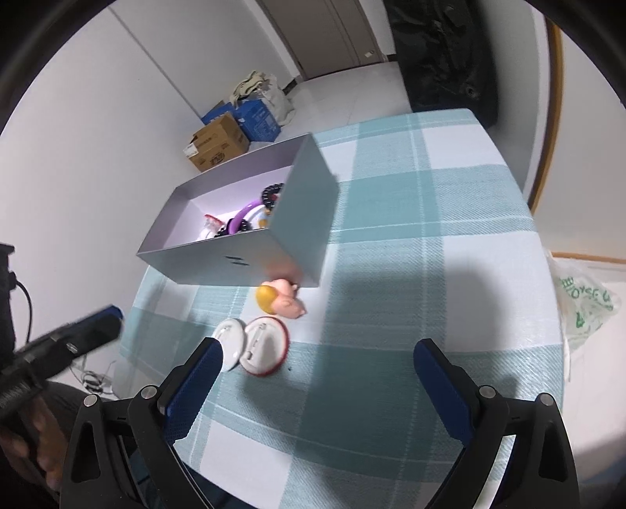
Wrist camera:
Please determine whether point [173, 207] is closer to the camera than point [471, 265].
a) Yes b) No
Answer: b)
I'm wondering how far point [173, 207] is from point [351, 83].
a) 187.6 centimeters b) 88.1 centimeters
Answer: a)
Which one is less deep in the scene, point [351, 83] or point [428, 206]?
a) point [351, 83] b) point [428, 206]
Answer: b)
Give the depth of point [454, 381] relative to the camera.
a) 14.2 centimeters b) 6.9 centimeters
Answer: b)
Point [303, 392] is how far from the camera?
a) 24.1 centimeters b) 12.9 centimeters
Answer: b)
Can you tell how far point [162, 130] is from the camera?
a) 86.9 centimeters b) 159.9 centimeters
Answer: a)
